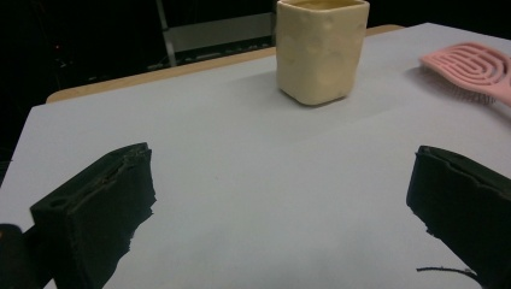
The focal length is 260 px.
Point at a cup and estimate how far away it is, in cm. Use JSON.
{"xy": [322, 25], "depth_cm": 26.3}
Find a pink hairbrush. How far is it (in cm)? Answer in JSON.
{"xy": [473, 64], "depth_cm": 32.8}
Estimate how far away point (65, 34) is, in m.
1.443
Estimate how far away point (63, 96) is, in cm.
41.7
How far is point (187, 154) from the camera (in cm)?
26.2
